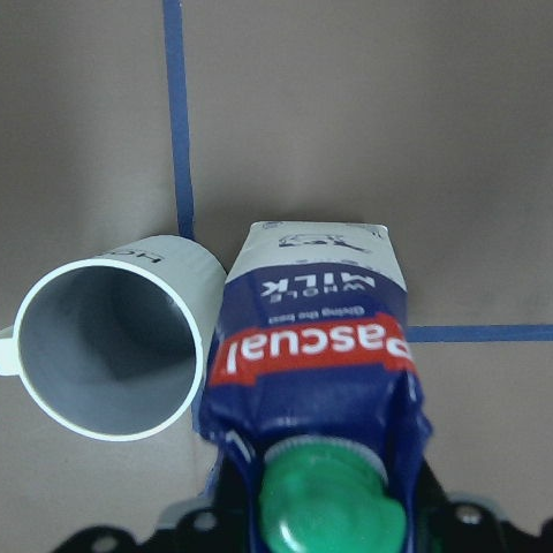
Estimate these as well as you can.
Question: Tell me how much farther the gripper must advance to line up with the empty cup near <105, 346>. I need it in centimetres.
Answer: 13.9 centimetres

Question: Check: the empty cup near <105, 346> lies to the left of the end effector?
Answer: Yes

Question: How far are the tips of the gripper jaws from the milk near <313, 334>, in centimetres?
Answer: 4.5 centimetres

